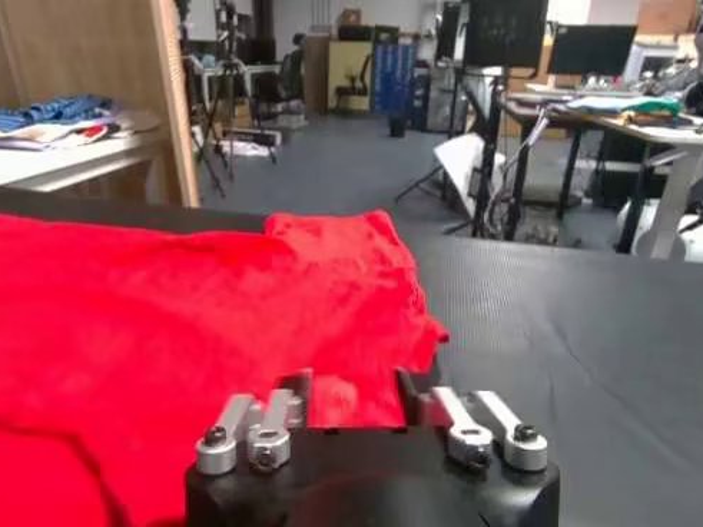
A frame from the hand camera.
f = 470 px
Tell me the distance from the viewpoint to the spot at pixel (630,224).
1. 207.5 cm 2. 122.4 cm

1

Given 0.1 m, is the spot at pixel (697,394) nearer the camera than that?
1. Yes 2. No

2

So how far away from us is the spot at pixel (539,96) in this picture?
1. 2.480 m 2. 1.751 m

1

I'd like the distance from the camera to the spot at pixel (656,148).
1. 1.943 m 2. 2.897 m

1

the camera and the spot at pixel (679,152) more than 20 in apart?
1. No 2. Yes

2

